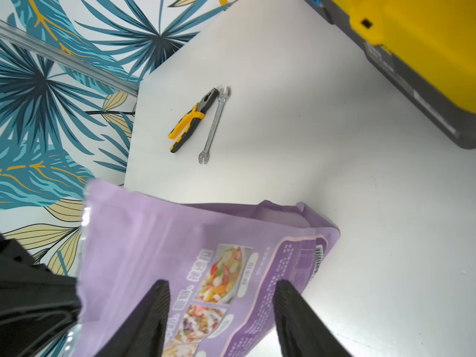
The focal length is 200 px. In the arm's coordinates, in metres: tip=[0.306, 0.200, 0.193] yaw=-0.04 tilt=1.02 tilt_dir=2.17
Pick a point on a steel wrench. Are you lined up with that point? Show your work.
Steel wrench: pixel (215, 123)
Spot straight below the gripper: (337, 262)
Gap right in the picture ≈ -0.184 m
Gap up in the picture ≈ 0.229 m
Picture right, in the arm's axes = (cos(yaw), sin(yaw)) = (cos(-0.04), sin(-0.04)) = (0.999, -0.040)
Picture up, in the arm's axes = (-sin(yaw), cos(yaw)) = (0.040, 0.999)
Move = gap right · picture right + gap up · picture up = -0.184 · (0.999, -0.040) + 0.229 · (0.040, 0.999) = (-0.175, 0.236) m
Goal = tip + move = (0.306, 0.200) + (-0.175, 0.236) = (0.131, 0.436) m
Length of the move = √((-0.175)² + 0.236²) = 0.294 m
Lined up (within 0.02 m)? 0.294 ≥ 0.02, so no
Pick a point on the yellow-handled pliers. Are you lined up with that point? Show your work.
Yellow-handled pliers: pixel (192, 119)
Spot straight below the gripper: (337, 262)
Gap right in the picture ≈ -0.242 m
Gap up in the picture ≈ 0.256 m
Picture right, in the arm's axes = (cos(yaw), sin(yaw)) = (cos(-0.04), sin(-0.04)) = (0.999, -0.040)
Picture up, in the arm's axes = (-sin(yaw), cos(yaw)) = (0.040, 0.999)
Move = gap right · picture right + gap up · picture up = -0.242 · (0.999, -0.040) + 0.256 · (0.040, 0.999) = (-0.232, 0.265) m
Goal = tip + move = (0.306, 0.200) + (-0.232, 0.265) = (0.074, 0.465) m
Length of the move = √((-0.232)² + 0.265²) = 0.352 m
Lined up (within 0.02 m)? 0.352 ≥ 0.02, so no
